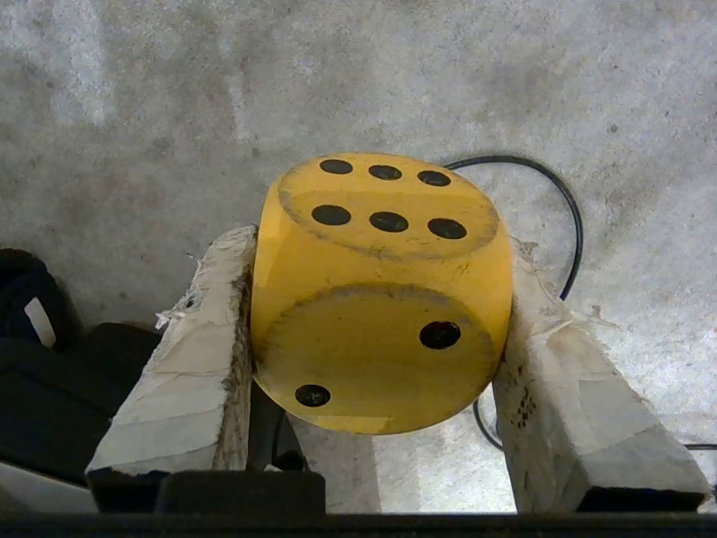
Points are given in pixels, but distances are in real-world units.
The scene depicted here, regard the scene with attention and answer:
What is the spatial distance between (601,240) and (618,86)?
13.8 centimetres

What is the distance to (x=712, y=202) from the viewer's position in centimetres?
44.7

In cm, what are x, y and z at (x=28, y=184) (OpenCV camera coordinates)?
(-29.7, -7.6, 41.1)

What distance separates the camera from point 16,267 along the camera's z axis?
40.7 centimetres

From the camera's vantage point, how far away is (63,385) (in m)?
0.28

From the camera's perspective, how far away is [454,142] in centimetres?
40.6

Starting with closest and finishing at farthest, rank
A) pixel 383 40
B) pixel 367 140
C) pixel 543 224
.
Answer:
pixel 383 40 < pixel 367 140 < pixel 543 224

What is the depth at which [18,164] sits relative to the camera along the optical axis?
1.319ft

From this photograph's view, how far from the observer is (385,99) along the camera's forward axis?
38.7cm

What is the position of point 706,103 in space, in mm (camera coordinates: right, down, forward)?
(279, -133, 402)

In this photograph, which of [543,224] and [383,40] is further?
[543,224]

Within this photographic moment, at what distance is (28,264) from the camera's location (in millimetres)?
420

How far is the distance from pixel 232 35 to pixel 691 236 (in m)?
0.44

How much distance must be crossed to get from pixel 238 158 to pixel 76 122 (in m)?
0.14

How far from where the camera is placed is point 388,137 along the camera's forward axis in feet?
1.32

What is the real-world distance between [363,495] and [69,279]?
0.45 metres

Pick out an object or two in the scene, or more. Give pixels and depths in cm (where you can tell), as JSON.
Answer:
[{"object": "yellow die", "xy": [380, 295]}, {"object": "grey carpet", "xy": [69, 112], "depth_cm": 38.2}, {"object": "black cable", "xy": [578, 226]}]

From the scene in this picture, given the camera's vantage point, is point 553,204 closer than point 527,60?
No
